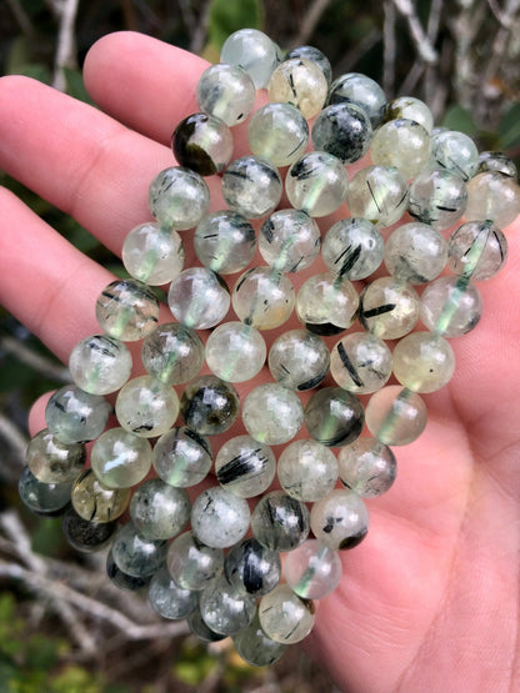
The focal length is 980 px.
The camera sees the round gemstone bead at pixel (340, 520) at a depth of 16.2 cm.
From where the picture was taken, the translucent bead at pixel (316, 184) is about 15.9 cm away.
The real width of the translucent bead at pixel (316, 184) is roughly 1.0 cm.
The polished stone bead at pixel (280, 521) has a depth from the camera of 15.8 cm.
